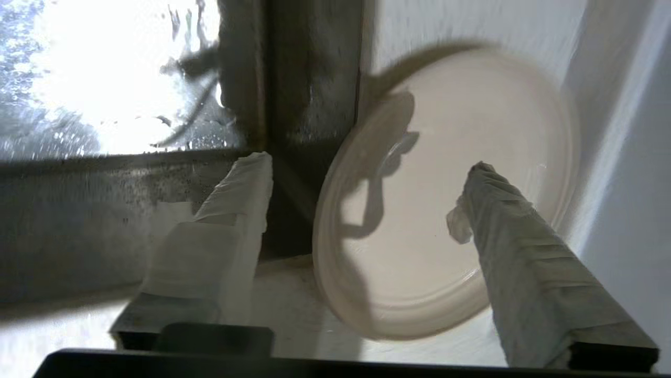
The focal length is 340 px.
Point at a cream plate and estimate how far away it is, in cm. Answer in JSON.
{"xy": [435, 221], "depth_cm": 25.0}
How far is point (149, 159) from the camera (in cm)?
35.2
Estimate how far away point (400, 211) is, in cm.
23.3
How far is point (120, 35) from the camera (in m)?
0.317
